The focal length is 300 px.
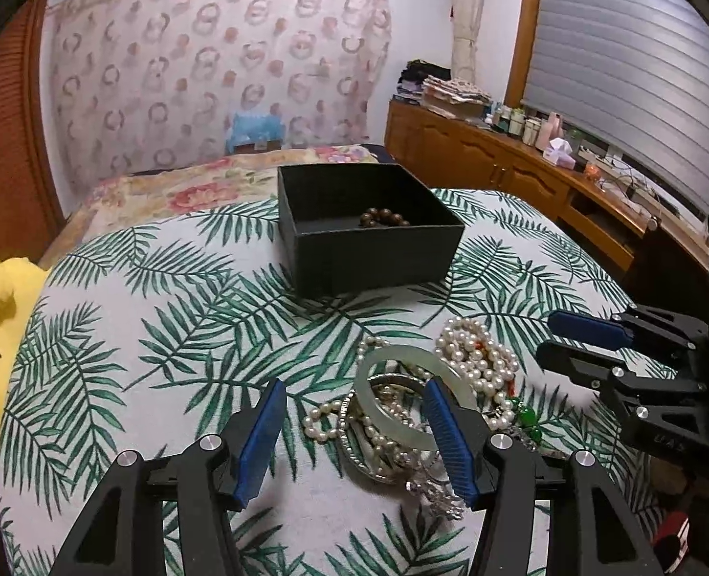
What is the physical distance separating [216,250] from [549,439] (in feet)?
1.006

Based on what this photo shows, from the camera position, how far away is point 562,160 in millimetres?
1045

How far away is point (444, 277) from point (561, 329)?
113 mm

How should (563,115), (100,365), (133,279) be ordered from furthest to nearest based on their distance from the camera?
(563,115) > (133,279) > (100,365)

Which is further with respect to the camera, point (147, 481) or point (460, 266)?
point (460, 266)

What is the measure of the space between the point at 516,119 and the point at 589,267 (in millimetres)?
1596

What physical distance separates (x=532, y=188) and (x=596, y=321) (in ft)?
4.266

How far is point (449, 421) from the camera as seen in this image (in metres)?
0.088

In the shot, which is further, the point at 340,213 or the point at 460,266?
the point at 340,213

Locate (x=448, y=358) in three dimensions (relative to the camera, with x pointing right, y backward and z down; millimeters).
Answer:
(62, -189, 46)

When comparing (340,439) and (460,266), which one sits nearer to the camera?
(340,439)

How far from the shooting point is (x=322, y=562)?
9.5cm

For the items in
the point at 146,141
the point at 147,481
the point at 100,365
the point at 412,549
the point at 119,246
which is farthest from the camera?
the point at 146,141

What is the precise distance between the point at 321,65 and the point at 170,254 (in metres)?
1.997

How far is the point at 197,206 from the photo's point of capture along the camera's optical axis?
0.904 m

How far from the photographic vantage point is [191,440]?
0.132m

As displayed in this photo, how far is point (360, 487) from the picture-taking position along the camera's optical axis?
0.127m

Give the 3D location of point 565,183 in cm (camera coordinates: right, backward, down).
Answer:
(88.1, -98.5, -45.7)

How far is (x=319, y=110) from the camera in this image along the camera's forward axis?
1815 mm

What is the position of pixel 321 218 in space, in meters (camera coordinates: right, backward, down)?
(-0.033, -0.303, -0.072)

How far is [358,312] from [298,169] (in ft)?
0.500

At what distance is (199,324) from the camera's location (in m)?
0.191

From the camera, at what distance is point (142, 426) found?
13.0cm
